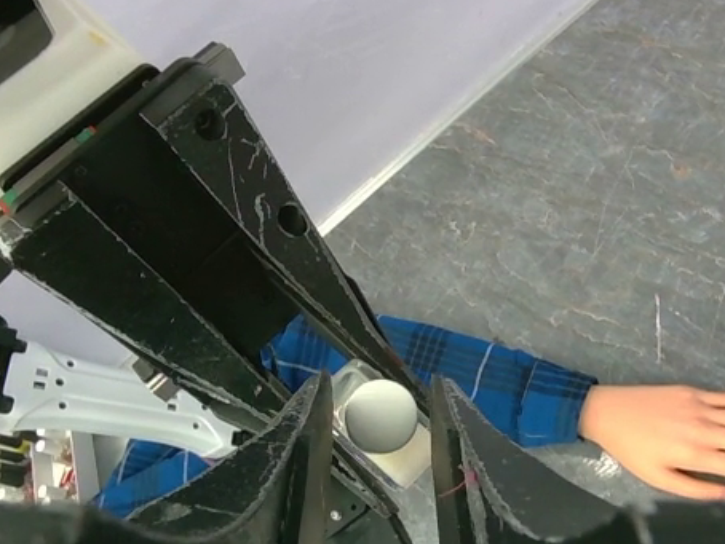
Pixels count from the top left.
From the fingertips, the distance to the cap at 380,415 comes to 10 mm.
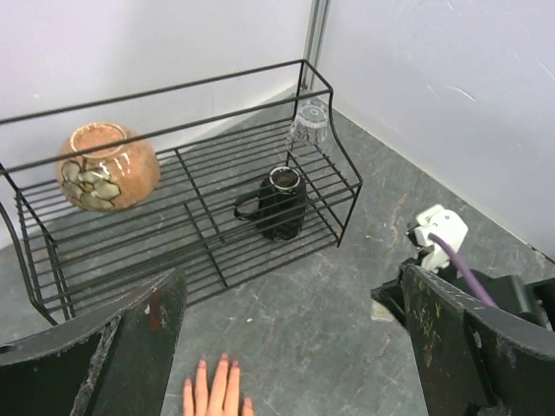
From the fingertips, the distance to the nails at 223,358 comes to 436 mm.
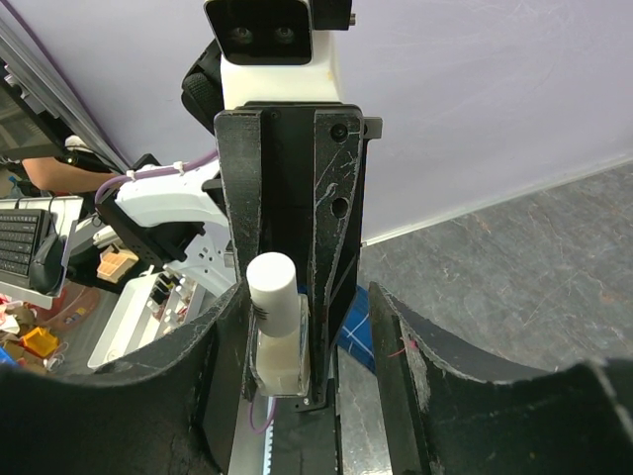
From the fingertips, the distance to the cap at 272,287 comes to 32 mm.
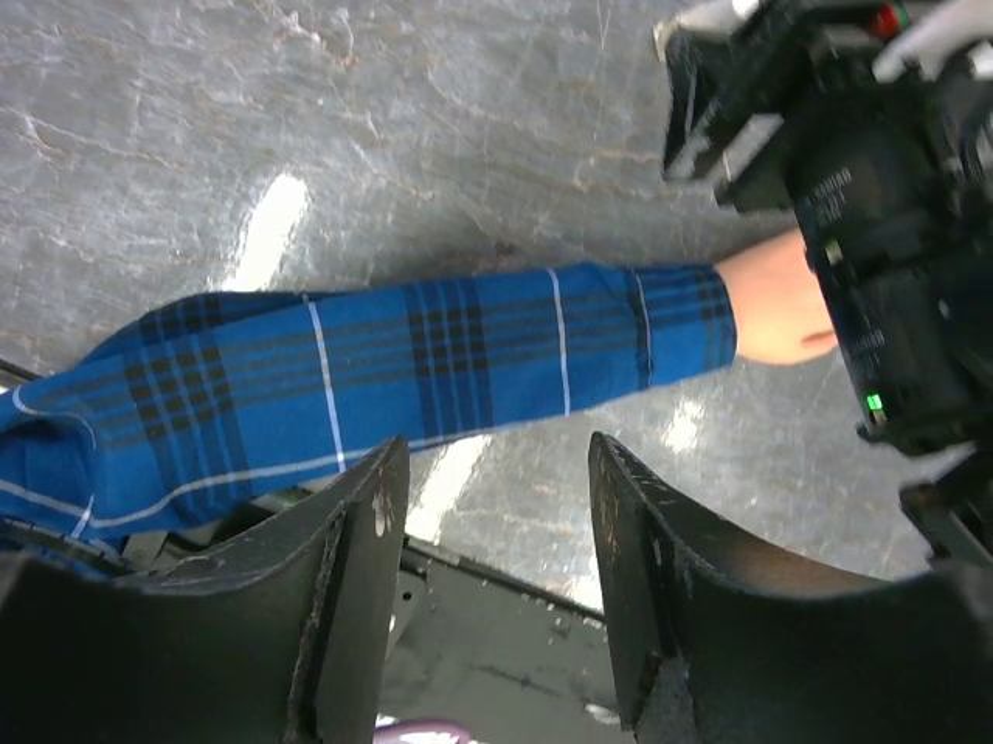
From the fingertips, the distance to the blue plaid sleeve at 421,349 comes to 171 mm.
